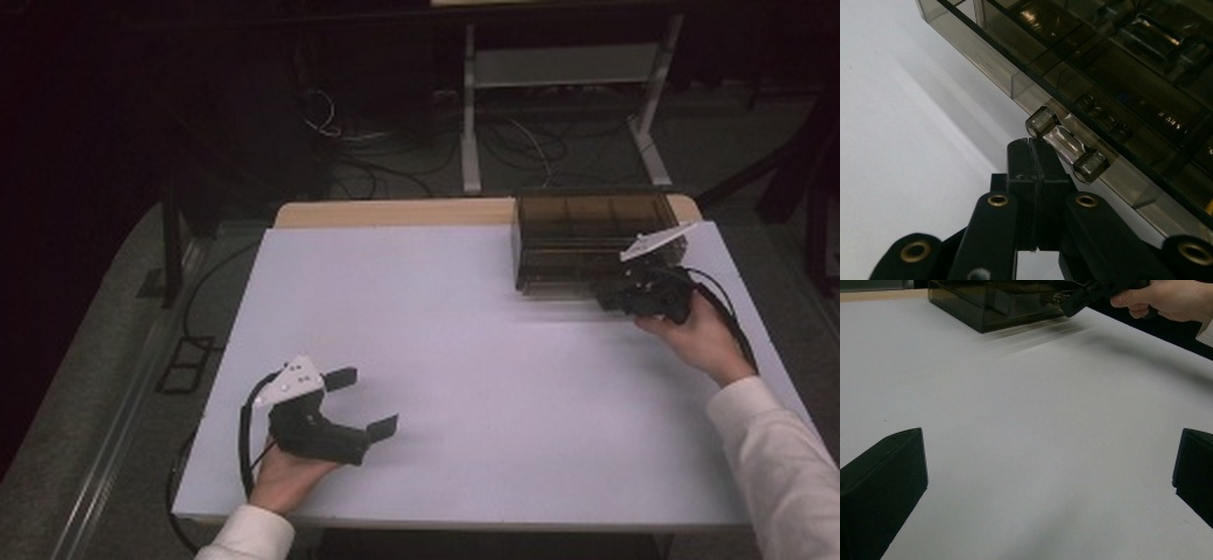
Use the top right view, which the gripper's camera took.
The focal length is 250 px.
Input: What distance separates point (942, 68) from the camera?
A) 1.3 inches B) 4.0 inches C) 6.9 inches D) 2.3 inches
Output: C
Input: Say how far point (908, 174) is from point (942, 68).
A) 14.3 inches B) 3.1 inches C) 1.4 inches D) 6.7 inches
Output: B
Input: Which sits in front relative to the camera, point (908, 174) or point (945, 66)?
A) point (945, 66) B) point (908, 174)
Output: B
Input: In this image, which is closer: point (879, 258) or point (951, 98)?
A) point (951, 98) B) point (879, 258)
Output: B
